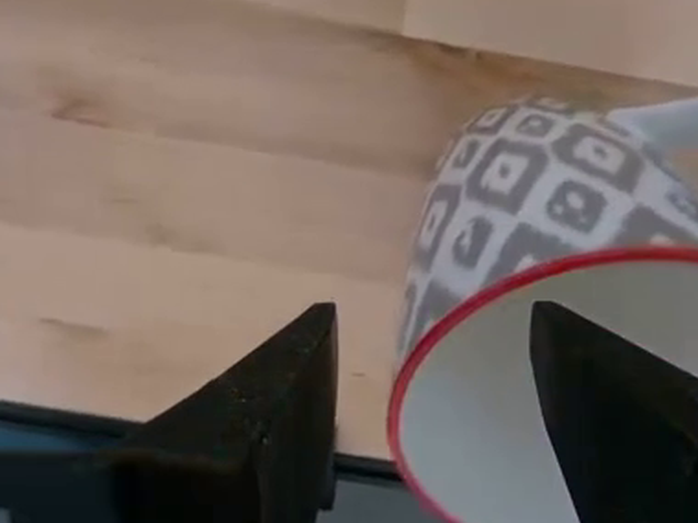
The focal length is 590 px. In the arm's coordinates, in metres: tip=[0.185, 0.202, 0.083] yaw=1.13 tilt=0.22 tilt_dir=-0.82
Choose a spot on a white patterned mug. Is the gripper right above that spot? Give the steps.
White patterned mug: pixel (566, 221)
Where the gripper would land: (444, 320)
Offset right in the picture ≈ 0.020 m
Offset up in the picture ≈ 0.019 m
Picture right, in the arm's axes = (cos(yaw), sin(yaw)) = (cos(1.13), sin(1.13)) = (0.427, 0.904)
Picture up, in the arm's axes = (-sin(yaw), cos(yaw)) = (-0.904, 0.427)
Move = offset right * picture right + offset up * picture up = 0.020 * (0.427, 0.904) + 0.019 * (-0.904, 0.427) = (-0.009, 0.026) m
Target = tip + move = (0.185, 0.202) + (-0.009, 0.026) = (0.176, 0.228) m
Distance to move = sqrt((-0.009)^2 + 0.026^2) = 0.028 m
Lined up (within 0.02 m)? 0.028 >= 0.02, so no
